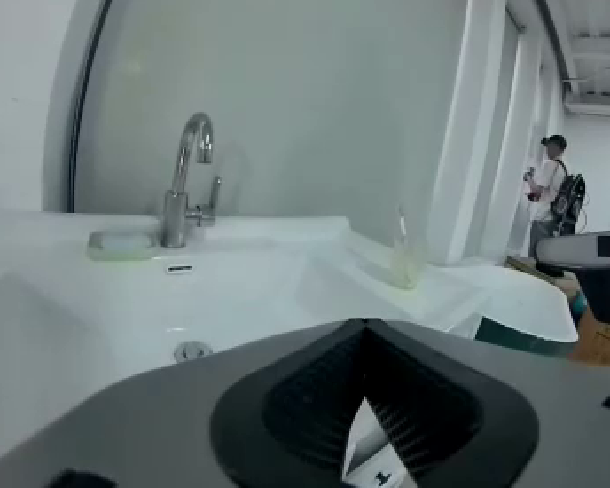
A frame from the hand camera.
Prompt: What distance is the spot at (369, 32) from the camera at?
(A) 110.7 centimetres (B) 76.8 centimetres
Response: B

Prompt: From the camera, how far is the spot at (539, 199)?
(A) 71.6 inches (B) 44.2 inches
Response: A

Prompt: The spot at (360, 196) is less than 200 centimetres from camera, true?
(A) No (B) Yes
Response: B

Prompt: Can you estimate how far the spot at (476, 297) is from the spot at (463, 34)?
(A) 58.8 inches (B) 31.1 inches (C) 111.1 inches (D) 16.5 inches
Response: A

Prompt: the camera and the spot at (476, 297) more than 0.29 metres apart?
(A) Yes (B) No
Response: A

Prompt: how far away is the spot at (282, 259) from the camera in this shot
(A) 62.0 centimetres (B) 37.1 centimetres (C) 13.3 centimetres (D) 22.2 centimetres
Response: A

